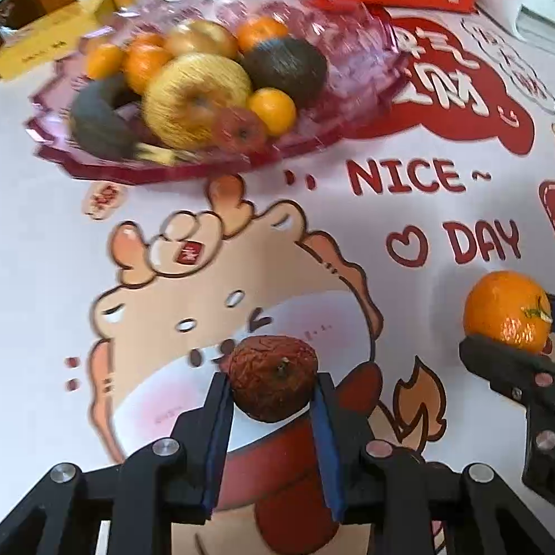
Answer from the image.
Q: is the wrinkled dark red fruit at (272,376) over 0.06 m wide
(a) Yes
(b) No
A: b
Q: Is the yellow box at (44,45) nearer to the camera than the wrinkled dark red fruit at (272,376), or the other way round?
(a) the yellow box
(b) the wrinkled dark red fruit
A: b
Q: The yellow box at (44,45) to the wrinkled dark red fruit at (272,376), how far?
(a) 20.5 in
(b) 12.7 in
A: a
